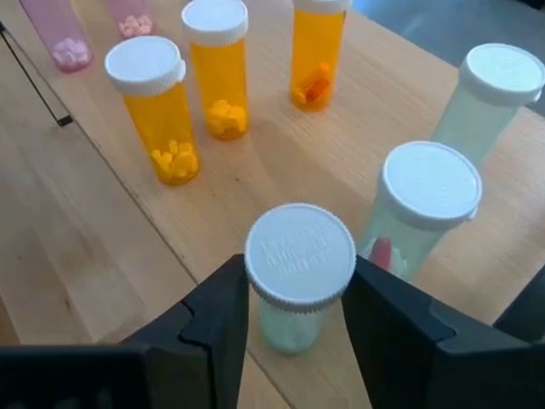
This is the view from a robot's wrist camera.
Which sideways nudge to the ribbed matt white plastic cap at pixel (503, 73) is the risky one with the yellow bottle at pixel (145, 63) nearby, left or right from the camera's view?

left

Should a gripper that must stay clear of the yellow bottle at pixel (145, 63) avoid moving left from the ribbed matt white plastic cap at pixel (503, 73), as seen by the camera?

yes

